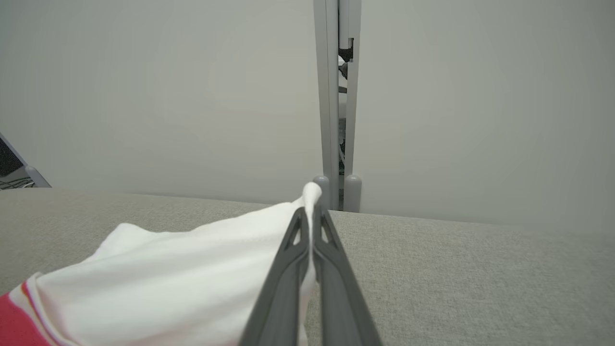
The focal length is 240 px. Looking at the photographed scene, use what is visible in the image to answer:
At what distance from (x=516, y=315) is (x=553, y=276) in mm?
56

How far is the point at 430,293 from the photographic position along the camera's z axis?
17.0 cm

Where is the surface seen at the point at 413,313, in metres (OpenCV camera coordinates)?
(0.072, 0.085, 0.159)

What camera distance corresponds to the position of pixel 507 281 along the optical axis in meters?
0.172

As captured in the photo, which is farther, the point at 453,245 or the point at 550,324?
the point at 453,245

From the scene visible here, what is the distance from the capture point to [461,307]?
15.9 cm

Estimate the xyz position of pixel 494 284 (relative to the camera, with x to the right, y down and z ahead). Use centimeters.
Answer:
(13.8, 7.1, 17.1)

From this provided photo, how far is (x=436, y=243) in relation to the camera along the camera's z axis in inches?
8.36

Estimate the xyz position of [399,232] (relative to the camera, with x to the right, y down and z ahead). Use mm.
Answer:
(89, 42, 230)

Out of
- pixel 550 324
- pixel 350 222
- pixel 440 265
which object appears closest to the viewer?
pixel 550 324

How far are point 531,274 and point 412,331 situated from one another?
111mm

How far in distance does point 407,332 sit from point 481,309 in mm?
55

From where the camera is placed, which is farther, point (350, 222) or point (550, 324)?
point (350, 222)

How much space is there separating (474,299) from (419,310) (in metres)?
0.041

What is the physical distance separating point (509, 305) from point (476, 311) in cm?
2.4

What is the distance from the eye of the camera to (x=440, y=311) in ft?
0.517

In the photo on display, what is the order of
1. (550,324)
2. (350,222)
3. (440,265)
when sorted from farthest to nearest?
(350,222) > (440,265) > (550,324)

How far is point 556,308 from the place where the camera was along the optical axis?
5.89 inches

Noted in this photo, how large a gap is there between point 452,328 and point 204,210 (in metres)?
0.272

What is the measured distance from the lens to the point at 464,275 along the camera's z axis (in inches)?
7.08

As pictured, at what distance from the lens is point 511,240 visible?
0.207 metres

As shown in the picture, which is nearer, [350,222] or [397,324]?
[397,324]

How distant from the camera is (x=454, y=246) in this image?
0.207 metres
